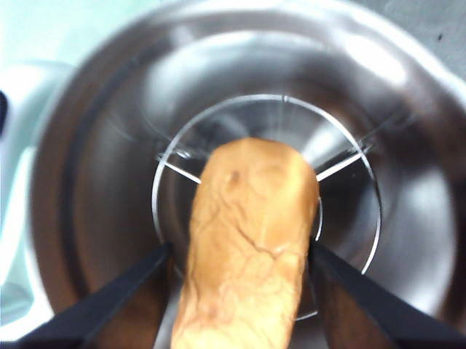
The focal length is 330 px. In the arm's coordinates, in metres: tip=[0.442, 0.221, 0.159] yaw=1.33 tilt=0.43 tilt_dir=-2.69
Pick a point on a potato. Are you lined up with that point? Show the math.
Potato: at (247, 241)
Where the gripper would land: (241, 252)
Offset right in the picture ~ 0.006 m
Offset up in the picture ~ 0.008 m
Picture right, in the arm's axes = (cos(yaw), sin(yaw)) = (cos(1.33), sin(1.33)) = (0.238, 0.971)
Picture up, in the arm's axes = (-sin(yaw), cos(yaw)) = (-0.971, 0.238)
Move = offset right * picture right + offset up * picture up = 0.006 * (0.238, 0.971) + 0.008 * (-0.971, 0.238) = (-0.006, 0.008) m
Goal = tip + move = (0.442, 0.221) + (-0.006, 0.008) = (0.436, 0.229) m
Distance to move = sqrt((-0.006)**2 + 0.008**2) = 0.010 m
Lined up (within 0.02 m)? 0.010 < 0.02, so yes
